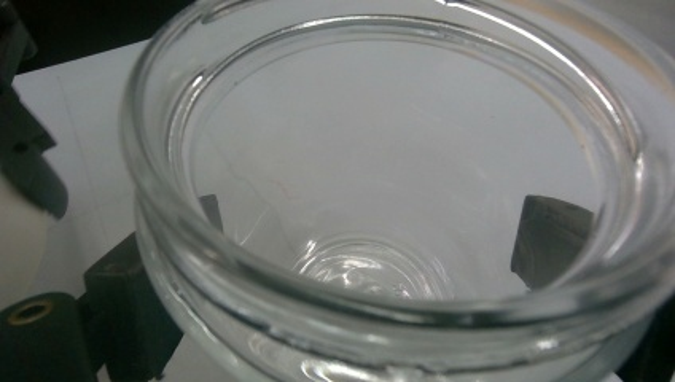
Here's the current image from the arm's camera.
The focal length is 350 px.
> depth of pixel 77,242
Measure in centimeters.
22.0
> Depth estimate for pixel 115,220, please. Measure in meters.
0.231
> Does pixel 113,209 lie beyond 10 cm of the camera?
Yes.
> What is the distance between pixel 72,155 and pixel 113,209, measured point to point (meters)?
0.083
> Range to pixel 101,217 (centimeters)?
23.3
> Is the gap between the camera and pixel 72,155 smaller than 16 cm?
No.
